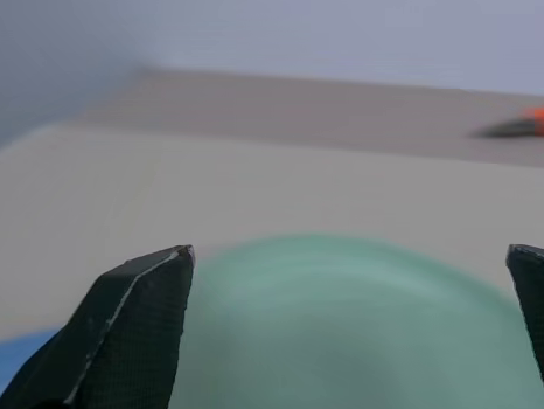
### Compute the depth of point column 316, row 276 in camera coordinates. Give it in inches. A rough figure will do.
10

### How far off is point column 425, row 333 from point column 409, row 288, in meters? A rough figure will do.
0.03

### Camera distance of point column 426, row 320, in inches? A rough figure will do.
8

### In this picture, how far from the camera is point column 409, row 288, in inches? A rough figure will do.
9

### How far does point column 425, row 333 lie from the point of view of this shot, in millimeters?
207

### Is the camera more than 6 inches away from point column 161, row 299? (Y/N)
N

